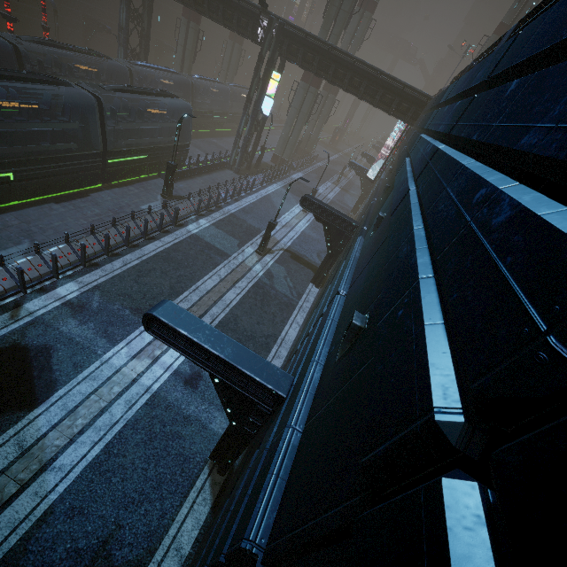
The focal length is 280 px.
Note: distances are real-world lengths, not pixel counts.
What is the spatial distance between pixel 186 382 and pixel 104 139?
582 inches

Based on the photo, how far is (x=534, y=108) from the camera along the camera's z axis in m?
2.36

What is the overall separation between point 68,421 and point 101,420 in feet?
2.68

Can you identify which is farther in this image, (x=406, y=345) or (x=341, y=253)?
(x=341, y=253)

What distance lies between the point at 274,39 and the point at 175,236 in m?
17.7

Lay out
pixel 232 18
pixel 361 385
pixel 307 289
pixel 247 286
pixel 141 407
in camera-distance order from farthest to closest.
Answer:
pixel 232 18, pixel 307 289, pixel 247 286, pixel 141 407, pixel 361 385

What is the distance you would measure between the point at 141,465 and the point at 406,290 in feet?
29.9

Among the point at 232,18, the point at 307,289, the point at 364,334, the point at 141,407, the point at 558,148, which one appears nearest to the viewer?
the point at 558,148

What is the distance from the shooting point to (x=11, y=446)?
738 cm

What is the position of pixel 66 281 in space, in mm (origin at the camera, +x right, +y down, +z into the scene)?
(-8894, -91, 11641)

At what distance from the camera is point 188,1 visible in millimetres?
22484

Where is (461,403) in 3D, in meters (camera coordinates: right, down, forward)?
(0.89, 0.60, 1.42)

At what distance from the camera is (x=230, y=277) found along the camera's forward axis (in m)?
15.9

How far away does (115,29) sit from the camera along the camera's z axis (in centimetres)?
3709

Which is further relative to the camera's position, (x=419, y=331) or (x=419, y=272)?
(x=419, y=272)

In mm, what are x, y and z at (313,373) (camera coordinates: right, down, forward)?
(563, 1706, 5379)

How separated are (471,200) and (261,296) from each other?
44.9 feet

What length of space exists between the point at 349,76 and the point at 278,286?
54.8 ft

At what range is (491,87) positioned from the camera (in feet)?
16.7

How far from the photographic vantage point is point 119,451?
8188 millimetres

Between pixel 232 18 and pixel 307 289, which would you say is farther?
pixel 232 18

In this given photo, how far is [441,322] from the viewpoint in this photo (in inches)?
79.3

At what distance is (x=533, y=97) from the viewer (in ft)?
8.23
